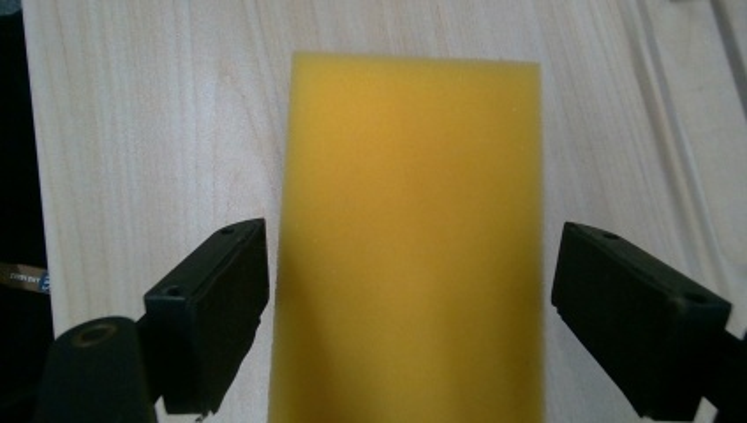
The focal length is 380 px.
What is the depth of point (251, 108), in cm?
13.9
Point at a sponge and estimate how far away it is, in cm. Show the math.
Pixel: (407, 346)
Edge pixels: (281, 237), (539, 237)
Apparent size = 539 - 281 = 258 px
Actual size ≈ 5.8 cm
Distance = focal length × actual size / apparent size = 380 × 5.8 / 258 = 8.5 cm
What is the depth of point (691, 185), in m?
0.136
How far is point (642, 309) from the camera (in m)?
0.066
